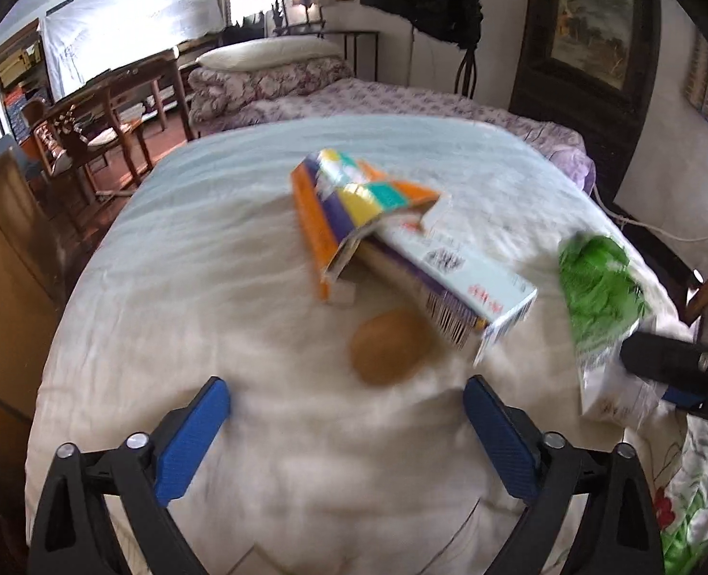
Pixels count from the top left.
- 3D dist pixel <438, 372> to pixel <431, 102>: 126.3 cm
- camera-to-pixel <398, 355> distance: 12.1 cm
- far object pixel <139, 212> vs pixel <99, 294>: pixel <139, 212>
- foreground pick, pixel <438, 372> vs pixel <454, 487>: pixel <454, 487>
